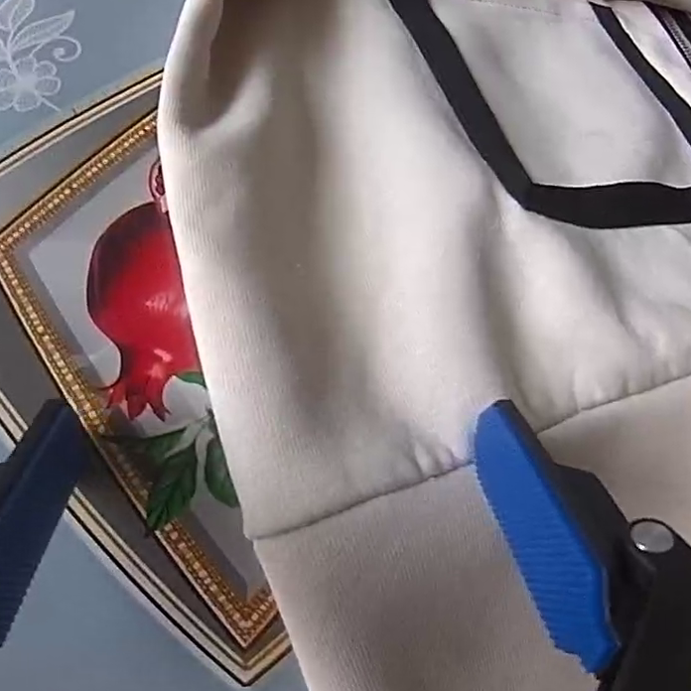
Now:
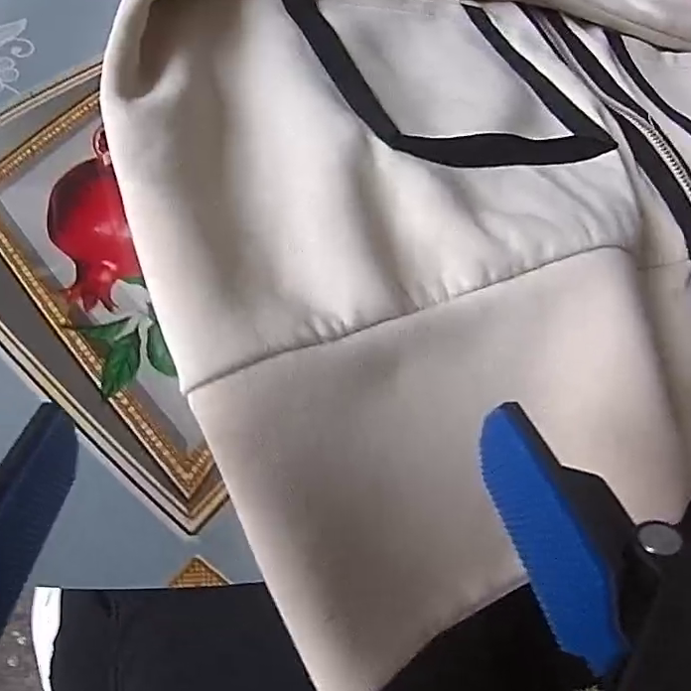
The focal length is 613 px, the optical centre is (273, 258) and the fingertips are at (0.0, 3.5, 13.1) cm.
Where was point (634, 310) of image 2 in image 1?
out of view
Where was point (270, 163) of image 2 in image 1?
[370, 218]
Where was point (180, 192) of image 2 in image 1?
[253, 265]
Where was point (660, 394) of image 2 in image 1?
out of view
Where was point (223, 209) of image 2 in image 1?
[308, 283]
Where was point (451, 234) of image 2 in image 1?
[588, 331]
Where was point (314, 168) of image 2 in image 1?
[425, 229]
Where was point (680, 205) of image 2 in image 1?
out of view
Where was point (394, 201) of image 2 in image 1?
[523, 281]
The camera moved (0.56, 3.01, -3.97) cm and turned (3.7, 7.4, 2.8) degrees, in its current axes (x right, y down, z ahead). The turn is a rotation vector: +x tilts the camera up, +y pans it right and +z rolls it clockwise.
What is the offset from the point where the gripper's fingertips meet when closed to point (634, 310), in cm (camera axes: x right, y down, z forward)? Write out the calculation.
Same point in image 1: out of view, so can't triangulate
Depth ≈ 17.6 cm
Right of the camera ≈ 11.9 cm
Down from the camera ≈ 1.7 cm
Offset = (right, down, depth) - fingertips = (11.9, 1.7, 17.6) - (0.0, 3.5, 13.1) = (11.9, -1.8, 4.5) cm
Between the fingers? no
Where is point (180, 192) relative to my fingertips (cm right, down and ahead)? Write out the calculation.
Same point in image 1: (253, 265)
Lens distortion: small
With the camera's turn undone = (253, 265) rotated by (-3.7, -7.4, -2.8) degrees = (174, 308)
Disparity in y = 308 - 192 = 116 px
Pixels from centre = 308 - 258 = 50 px
Depth = (focal length * move down - pixels from centre * move ahead) / disparity = (613 * 3.01 - 50 * (-3.97)) / 116 = (1845.13 - (-198.5)) / 116 = 2043.63 / 116 = 17.6 cm
Right of the camera = (x - centre x) * depth / focal length = (180 - 273) * 17.6 / 613 = -2.7 cm
Down from the camera = (y - centre y) * depth / focal length = (192 - 258) * 17.6 / 613 = -1.9 cm
Offset = (right, down, depth) - fingertips = (-2.7, -1.9, 17.6) - (0.0, 3.5, 13.1) = (-2.7, -5.4, 4.5) cm
Between the fingers? no
